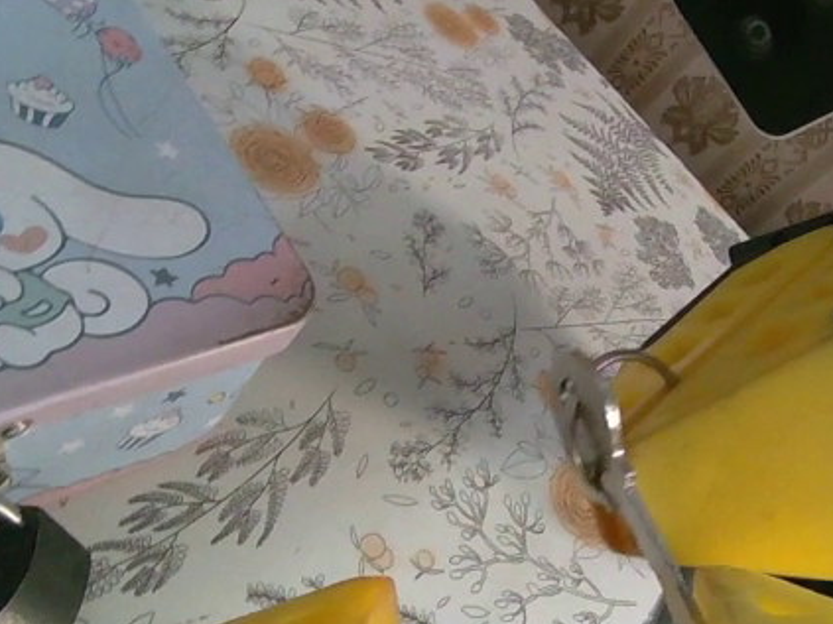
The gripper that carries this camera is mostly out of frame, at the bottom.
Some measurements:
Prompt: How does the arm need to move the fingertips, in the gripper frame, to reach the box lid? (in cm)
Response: left 10.4 cm / up 1.2 cm / forward 9.5 cm

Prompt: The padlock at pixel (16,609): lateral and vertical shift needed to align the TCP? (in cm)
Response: left 11.7 cm / down 5.8 cm

